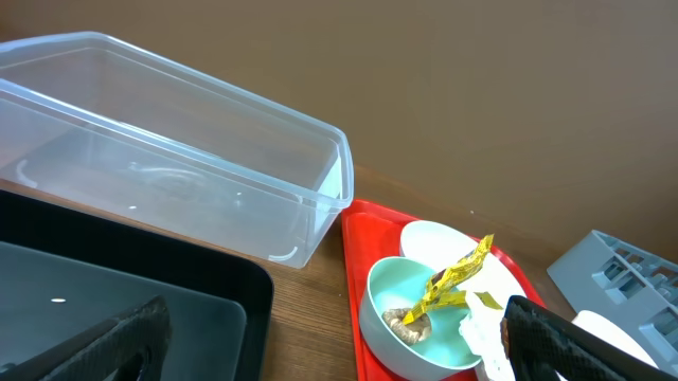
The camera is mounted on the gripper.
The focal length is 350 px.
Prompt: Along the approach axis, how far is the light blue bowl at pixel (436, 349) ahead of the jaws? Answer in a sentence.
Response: In the pointing direction, the distance still to close between the jaws and the light blue bowl at pixel (436, 349) is 0.151 meters.

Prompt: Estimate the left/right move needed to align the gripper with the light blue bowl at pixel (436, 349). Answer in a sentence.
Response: To be in line with the light blue bowl at pixel (436, 349), the fingertips should slide 0.091 meters right.

